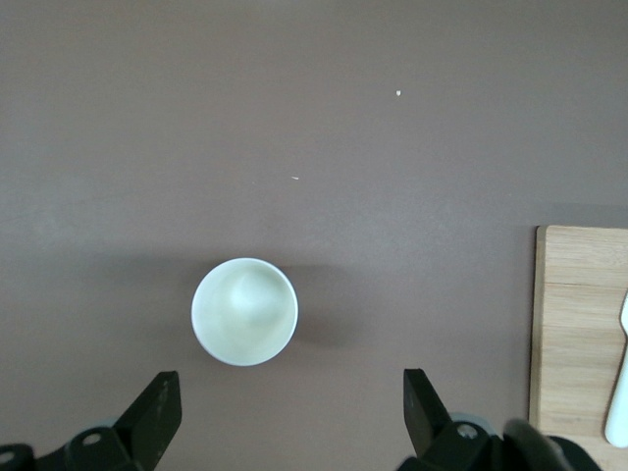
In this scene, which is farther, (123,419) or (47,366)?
(47,366)

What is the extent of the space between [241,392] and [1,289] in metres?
0.244

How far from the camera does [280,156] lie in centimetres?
35.6

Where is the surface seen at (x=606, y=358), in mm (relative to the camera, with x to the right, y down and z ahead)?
(257, 108, 333)

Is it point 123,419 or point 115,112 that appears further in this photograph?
point 115,112

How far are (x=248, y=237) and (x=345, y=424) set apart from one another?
0.193 meters

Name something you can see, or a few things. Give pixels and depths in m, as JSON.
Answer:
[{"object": "wooden cutting board", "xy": [583, 334], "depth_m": 0.334}]

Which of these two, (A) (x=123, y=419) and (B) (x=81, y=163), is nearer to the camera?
(A) (x=123, y=419)

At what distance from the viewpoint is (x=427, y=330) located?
0.350m

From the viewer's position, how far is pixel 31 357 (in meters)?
0.349

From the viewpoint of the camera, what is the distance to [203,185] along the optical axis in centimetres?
35.5

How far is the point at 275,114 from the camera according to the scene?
0.358 meters

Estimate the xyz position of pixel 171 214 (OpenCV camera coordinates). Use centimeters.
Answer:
(-13.6, -2.1, 35.4)

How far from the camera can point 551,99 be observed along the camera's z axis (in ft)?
1.174

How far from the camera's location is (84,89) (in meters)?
0.359

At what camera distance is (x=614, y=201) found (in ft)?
1.161

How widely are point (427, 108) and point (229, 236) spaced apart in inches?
8.76

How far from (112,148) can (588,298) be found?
457 millimetres
